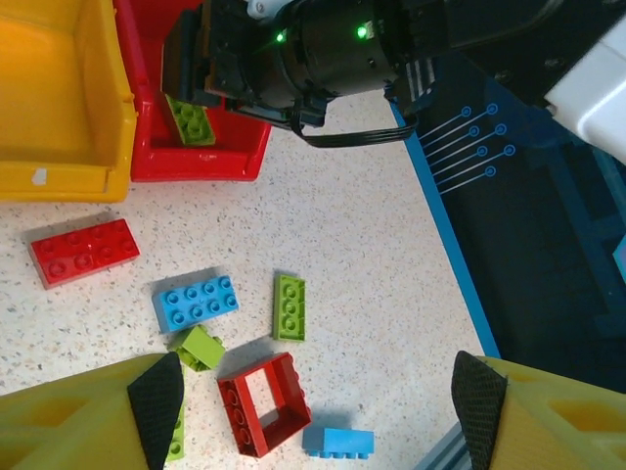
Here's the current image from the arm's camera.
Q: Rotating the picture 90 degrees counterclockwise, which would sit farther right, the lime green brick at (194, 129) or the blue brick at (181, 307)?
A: the blue brick
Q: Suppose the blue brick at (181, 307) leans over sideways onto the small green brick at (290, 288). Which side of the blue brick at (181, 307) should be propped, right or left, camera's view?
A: right
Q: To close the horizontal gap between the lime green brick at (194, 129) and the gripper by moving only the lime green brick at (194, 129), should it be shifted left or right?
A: right
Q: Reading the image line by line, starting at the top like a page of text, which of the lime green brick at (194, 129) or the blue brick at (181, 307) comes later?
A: the blue brick
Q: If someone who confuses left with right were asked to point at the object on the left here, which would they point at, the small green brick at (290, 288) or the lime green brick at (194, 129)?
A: the small green brick
